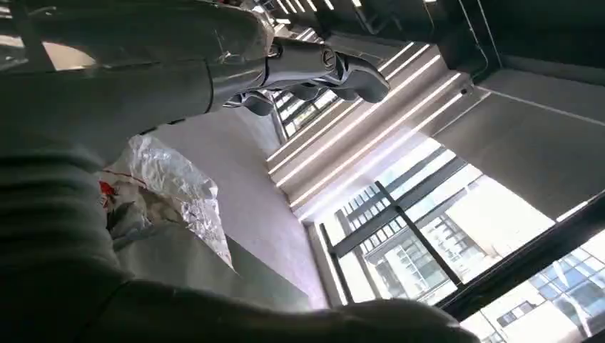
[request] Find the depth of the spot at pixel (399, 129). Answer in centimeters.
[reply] 342.7
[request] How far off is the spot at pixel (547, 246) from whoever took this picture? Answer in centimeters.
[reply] 216.3
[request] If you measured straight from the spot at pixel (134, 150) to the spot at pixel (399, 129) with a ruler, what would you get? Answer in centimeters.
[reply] 327.9
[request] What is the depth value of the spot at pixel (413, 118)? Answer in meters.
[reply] 3.411
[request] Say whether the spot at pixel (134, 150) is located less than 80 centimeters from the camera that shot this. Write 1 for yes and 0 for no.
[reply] 1
